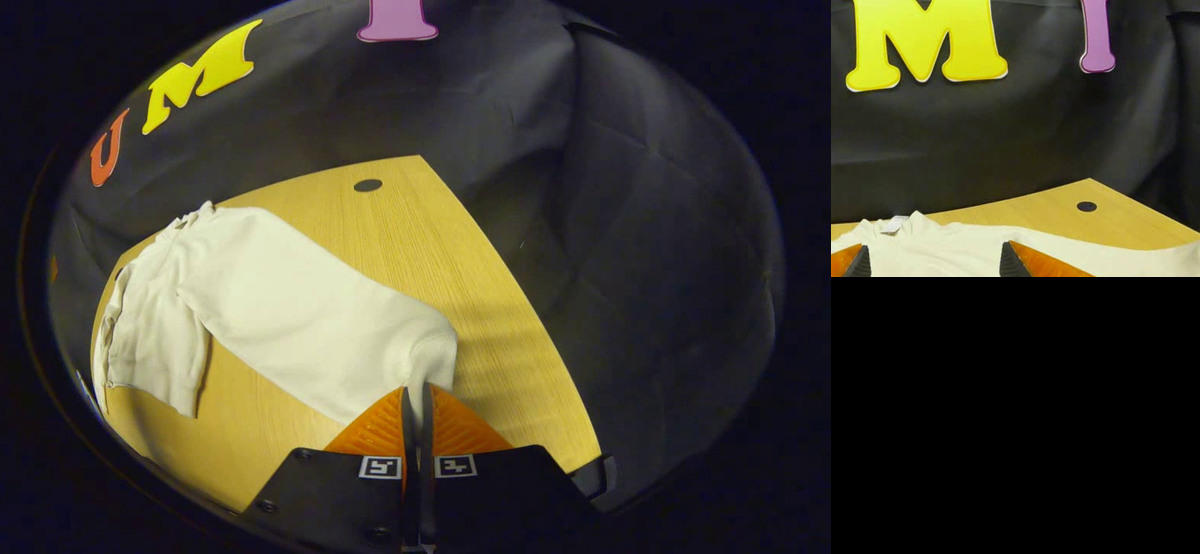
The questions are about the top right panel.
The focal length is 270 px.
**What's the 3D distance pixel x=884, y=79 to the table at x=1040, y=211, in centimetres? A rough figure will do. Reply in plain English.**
Taking depth into account, pixel x=884, y=79 and the table at x=1040, y=211 are 48 centimetres apart.

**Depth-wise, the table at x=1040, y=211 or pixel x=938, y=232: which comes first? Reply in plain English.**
Between the table at x=1040, y=211 and pixel x=938, y=232, the one more in the foreground is pixel x=938, y=232.

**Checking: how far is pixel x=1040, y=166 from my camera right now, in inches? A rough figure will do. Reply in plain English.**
In camera coordinates, pixel x=1040, y=166 has a depth of 26 inches.

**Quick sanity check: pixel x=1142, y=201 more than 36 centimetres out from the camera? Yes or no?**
yes

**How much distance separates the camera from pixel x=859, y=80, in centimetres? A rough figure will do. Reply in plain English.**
From where the picture was taken, pixel x=859, y=80 is about 43 centimetres away.

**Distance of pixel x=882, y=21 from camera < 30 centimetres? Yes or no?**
no

